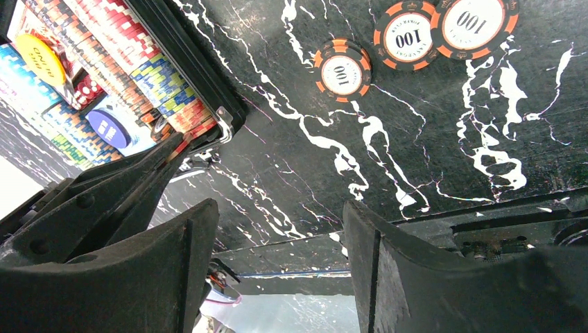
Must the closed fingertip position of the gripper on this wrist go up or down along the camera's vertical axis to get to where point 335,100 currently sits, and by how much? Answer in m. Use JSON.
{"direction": "up", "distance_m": 0.069}

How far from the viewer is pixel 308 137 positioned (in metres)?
0.259

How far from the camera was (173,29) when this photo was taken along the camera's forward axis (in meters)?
0.220

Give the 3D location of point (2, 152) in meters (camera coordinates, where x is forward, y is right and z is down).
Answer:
(0.636, -0.624, -0.036)

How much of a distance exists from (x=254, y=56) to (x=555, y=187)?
229 millimetres

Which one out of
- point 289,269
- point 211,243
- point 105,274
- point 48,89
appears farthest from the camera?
point 289,269

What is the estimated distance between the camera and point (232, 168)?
0.335m

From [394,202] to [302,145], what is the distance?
9.7 cm

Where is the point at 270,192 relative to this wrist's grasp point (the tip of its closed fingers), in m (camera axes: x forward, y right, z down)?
(0.186, -0.019, 0.008)

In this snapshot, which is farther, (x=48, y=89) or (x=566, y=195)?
(x=48, y=89)

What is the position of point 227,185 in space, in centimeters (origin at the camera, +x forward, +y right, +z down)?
(36.1, -8.1, 1.9)

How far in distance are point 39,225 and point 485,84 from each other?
0.248m

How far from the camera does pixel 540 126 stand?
0.179 metres

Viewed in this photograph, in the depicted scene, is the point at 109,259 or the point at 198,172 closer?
the point at 109,259

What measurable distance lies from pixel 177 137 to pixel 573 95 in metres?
0.241

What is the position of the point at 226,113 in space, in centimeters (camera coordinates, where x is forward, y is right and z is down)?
(24.1, -5.5, -4.5)

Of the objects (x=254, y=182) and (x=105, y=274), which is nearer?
(x=105, y=274)

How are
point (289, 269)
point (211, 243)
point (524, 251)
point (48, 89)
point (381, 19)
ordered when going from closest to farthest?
point (211, 243), point (381, 19), point (524, 251), point (48, 89), point (289, 269)

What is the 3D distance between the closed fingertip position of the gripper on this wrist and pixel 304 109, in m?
0.114

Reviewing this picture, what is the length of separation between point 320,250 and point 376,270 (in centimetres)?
29.5

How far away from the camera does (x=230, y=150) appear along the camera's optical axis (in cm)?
31.5

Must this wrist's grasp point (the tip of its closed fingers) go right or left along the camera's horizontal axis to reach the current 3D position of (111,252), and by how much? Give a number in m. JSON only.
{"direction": "left", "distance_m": 0.042}

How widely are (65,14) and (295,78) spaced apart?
177mm

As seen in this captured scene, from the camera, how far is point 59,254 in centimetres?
14.3

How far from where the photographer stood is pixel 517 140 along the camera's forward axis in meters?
0.189

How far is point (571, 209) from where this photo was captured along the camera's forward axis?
0.679 ft

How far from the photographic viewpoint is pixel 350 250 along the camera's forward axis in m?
0.131
